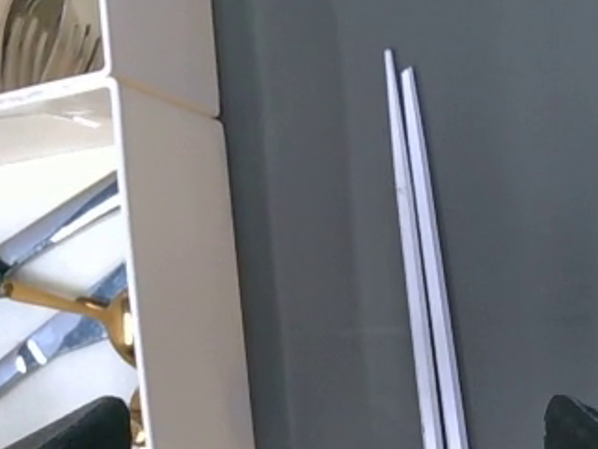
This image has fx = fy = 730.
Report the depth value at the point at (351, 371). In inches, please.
10.6
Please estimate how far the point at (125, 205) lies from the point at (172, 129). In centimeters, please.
4.2
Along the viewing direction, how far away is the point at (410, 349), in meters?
0.260
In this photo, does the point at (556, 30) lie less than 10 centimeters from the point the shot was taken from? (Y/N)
N
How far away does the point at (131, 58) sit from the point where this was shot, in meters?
0.237
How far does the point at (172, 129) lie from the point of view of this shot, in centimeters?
25.4
